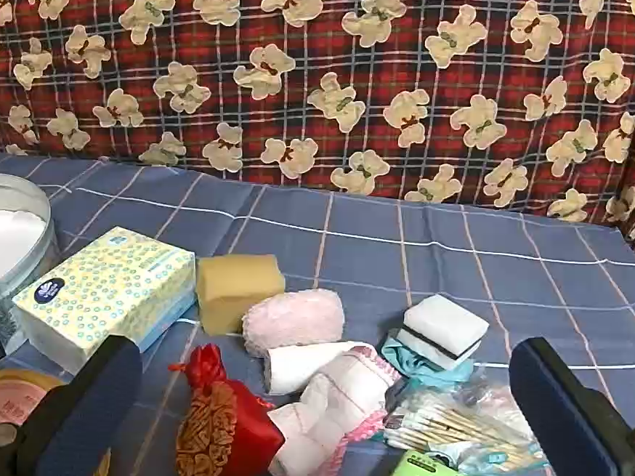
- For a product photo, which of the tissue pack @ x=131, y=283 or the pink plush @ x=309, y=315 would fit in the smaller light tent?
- the pink plush
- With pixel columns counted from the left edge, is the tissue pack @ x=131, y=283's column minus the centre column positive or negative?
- negative
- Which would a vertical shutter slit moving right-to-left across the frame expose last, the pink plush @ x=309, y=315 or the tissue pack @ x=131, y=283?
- the tissue pack
